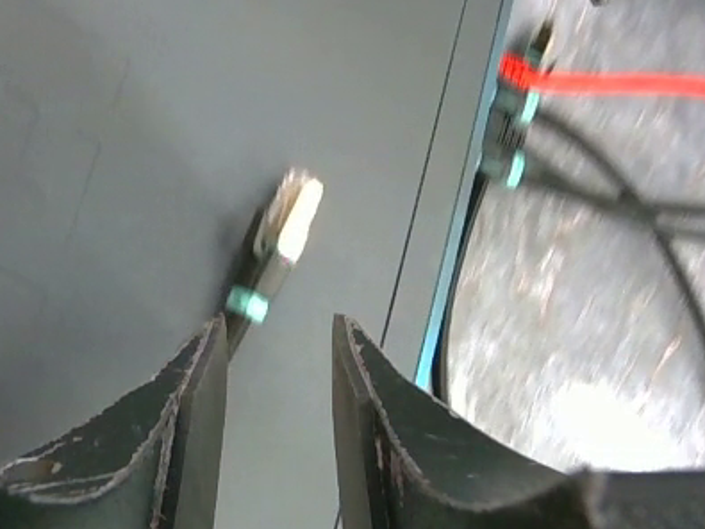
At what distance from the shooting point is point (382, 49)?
0.239 metres

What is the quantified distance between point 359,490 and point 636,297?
0.962 feet

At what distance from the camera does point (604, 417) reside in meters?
0.338

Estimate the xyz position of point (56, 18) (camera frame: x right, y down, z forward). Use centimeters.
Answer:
(-8.3, -6.9, 18.6)

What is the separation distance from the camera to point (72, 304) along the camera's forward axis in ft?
0.607

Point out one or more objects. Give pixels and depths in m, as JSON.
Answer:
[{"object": "loose plug", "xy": [284, 226], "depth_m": 0.207}]

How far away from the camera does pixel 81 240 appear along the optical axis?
0.187m

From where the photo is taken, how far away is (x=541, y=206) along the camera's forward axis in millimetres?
328

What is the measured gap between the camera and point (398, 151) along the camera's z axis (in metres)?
0.240

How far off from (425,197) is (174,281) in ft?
0.303

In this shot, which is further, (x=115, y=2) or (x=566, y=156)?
(x=566, y=156)

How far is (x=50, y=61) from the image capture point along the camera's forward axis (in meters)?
0.185

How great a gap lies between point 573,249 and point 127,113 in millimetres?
221

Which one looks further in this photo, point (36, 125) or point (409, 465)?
point (36, 125)

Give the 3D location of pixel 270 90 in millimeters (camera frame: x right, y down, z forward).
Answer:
(-26, -55, 217)

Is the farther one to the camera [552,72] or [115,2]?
[552,72]

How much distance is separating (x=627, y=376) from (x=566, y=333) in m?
0.043

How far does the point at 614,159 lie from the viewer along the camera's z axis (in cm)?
35.2
